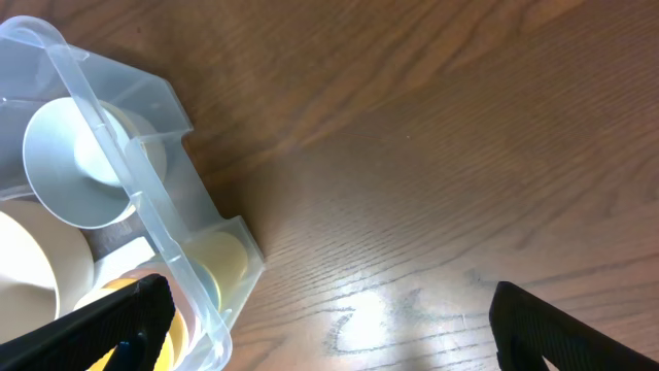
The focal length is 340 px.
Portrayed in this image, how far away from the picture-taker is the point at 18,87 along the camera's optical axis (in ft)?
0.90

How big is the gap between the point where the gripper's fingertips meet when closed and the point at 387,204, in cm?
24.1

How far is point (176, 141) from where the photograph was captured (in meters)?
0.35

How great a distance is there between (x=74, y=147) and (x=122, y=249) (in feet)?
0.42

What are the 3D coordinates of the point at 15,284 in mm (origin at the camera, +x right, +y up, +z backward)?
(-365, -118, -389)

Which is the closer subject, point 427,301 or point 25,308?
point 427,301

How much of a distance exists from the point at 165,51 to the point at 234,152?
0.12 meters

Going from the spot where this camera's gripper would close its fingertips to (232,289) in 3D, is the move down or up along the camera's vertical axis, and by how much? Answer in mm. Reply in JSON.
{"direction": "down", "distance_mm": 51}

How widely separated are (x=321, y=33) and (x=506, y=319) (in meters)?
0.29

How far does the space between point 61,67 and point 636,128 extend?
43.7cm

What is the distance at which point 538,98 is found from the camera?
0.29 metres

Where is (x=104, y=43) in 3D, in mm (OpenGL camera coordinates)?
(-236, 149, -351)

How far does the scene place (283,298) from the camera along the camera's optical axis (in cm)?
36.7

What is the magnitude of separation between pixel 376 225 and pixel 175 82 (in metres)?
0.25

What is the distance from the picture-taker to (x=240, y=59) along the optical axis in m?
0.33

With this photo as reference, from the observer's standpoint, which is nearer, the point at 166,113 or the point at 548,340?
the point at 548,340

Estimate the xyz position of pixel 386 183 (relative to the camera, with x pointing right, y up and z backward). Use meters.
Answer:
(0.058, 0.000, -0.324)

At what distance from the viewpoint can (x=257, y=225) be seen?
357 millimetres

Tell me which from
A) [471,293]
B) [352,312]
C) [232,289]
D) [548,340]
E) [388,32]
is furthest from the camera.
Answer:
[352,312]

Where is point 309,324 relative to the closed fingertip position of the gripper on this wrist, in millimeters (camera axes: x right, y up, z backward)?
(-19, -119, -273)

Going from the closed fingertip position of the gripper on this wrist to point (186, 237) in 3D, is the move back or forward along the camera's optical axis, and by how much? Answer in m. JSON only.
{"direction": "forward", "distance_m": 0.139}

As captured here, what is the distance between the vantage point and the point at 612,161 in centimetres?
28.5

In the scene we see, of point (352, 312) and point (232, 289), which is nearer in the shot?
point (232, 289)

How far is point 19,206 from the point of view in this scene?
337 mm

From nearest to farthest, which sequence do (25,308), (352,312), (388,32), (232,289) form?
(232,289) < (388,32) < (352,312) < (25,308)

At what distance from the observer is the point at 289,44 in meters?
0.32

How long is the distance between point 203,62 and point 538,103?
31.6 cm
